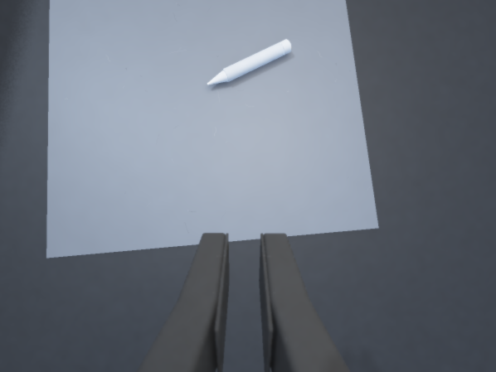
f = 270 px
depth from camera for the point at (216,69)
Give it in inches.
15.2 in.
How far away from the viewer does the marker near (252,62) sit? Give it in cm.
37.5 cm.
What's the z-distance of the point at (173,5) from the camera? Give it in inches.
15.6 in.
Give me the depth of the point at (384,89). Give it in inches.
16.0 in.
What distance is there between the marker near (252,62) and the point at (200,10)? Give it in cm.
11.5 cm.
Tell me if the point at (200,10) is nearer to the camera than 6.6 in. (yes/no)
No.
